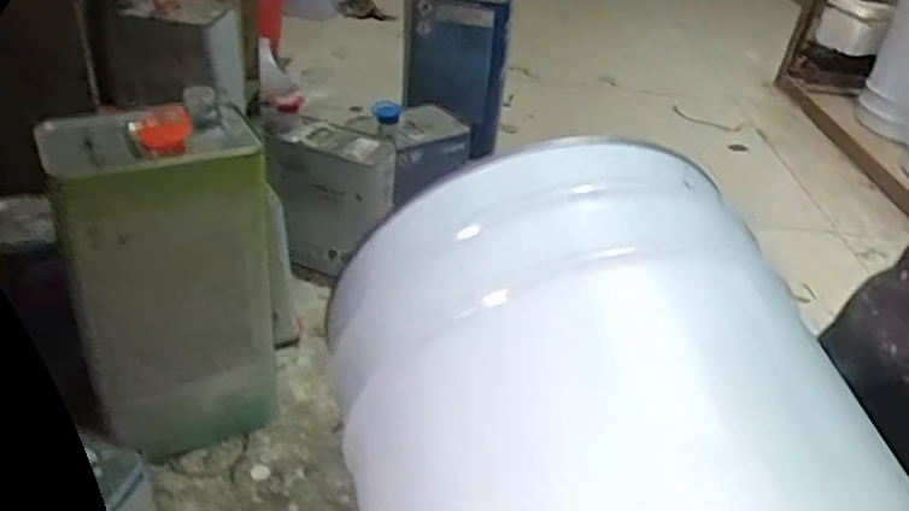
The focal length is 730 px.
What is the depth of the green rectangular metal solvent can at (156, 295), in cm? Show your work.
Edge pixels: (137, 109), (211, 444)
Actual size ≈ 32.3 cm
Apparent size = sqrt((211 - 137)^2 + (444 - 109)^2) = 343 px
Depth = focal length * actual size / apparent size = 730 * 32.3 / 343 = 68.7 cm
